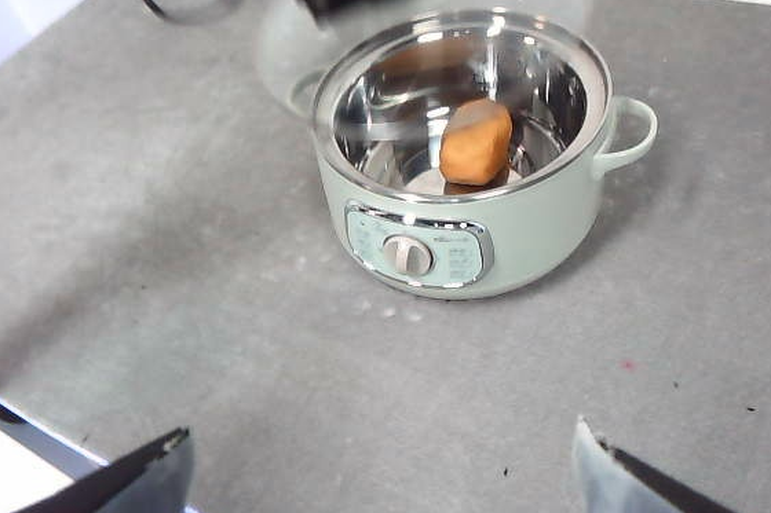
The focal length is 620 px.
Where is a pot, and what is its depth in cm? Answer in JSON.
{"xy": [467, 217], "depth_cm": 43.8}
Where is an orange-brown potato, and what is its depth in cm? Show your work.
Location: (477, 140)
Edges: (440, 143), (510, 148)
Size in the image = √((510 − 440)² + (148 − 143)²) = 70 px
Physical size ≈ 6.0 cm
Depth = focal length × physical size ÷ size in the image = 620 × 6.0 ÷ 70 = 53.1 cm
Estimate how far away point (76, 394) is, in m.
0.547
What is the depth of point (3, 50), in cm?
89.0
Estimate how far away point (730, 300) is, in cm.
50.5
